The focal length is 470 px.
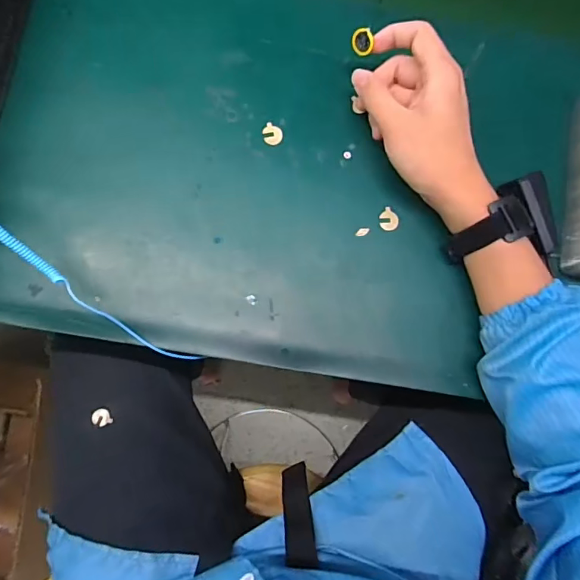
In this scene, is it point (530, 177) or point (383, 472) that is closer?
point (530, 177)

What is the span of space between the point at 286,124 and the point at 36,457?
54.1 cm

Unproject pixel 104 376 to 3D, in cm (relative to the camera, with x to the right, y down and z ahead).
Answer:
(-20.8, 9.6, 53.2)

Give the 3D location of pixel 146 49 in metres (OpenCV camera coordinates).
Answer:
(-0.131, -0.219, 0.432)

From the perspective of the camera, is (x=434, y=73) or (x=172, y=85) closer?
(x=434, y=73)

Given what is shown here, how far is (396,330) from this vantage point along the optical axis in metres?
0.432

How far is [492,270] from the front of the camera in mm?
382

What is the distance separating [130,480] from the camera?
1.678 ft

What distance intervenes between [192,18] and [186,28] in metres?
0.011

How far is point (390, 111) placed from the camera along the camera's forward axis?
38.2cm

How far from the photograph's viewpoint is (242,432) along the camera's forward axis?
111.7 centimetres

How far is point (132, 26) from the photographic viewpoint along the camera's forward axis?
0.432 meters

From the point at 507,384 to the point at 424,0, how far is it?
1.252 ft

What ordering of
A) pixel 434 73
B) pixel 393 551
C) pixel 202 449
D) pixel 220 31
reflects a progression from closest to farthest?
pixel 434 73 < pixel 220 31 < pixel 393 551 < pixel 202 449

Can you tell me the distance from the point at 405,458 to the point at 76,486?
0.366m

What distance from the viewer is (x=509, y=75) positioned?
0.446 metres

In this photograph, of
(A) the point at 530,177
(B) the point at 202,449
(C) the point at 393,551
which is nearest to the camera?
(A) the point at 530,177

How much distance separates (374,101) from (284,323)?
0.200 m

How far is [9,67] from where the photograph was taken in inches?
16.53

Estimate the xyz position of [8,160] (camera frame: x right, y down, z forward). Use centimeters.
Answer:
(-24.3, -11.2, 41.0)

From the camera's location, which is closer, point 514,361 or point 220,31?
point 514,361

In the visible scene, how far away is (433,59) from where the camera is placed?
368mm

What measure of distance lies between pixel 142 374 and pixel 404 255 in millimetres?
321
